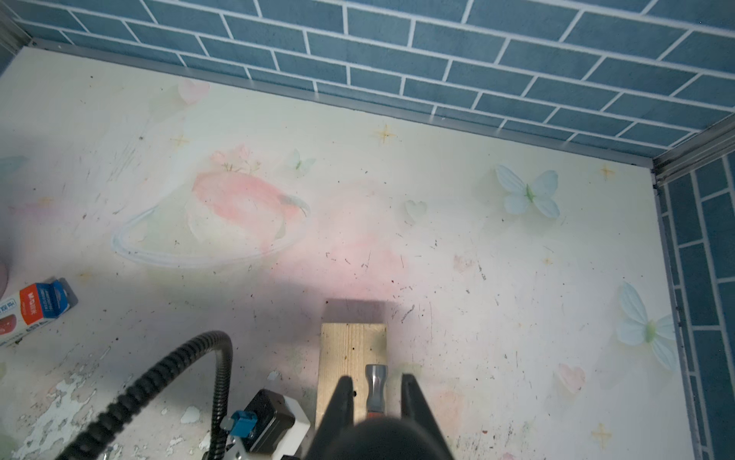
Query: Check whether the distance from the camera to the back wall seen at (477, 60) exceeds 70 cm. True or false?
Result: false
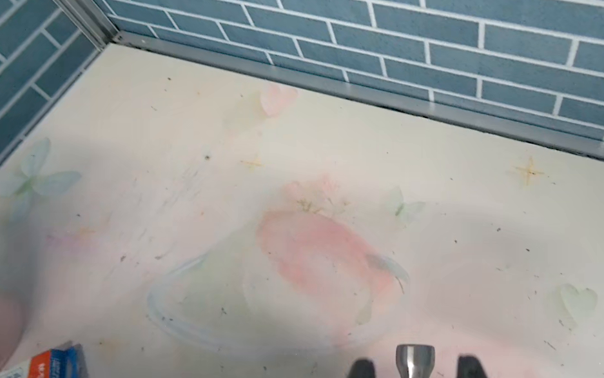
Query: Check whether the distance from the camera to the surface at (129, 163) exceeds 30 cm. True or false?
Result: true
